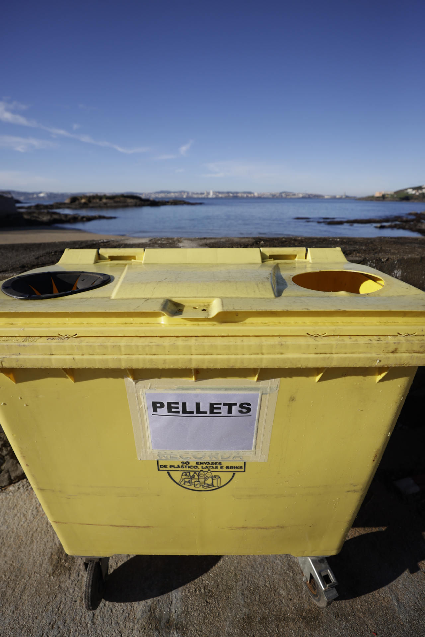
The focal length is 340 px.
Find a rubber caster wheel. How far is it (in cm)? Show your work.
Location: (94, 585)
Edges: (92, 609), (95, 562)
Size in pixels = √((95 - 92)² + (609 - 562)²) = 47 px
Physical size ≈ 16.1 cm
Depth = focal length × physical size / size in pixels = 340 × 16.1 / 47 = 116.5 cm
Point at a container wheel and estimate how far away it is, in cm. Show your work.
Location: (318, 580)
Edges: (309, 557), (328, 605)
Size in pixels = √((328 - 309)² + (605 - 557)²) = 52 px
Physical size ≈ 17.2 cm
Depth = focal length × physical size / size in pixels = 340 × 17.2 / 52 = 112.5 cm
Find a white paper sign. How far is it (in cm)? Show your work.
Location: (202, 420)
Edges: (148, 420), (255, 421)
Size in pixels = √((255 - 148)² + (421 - 420)²) = 107 px
Physical size ≈ 28.6 cm
Depth = focal length × physical size / size in pixels = 340 × 28.6 / 107 = 90.9 cm
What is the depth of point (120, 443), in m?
0.948
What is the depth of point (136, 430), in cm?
92.7
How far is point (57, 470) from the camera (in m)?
0.993
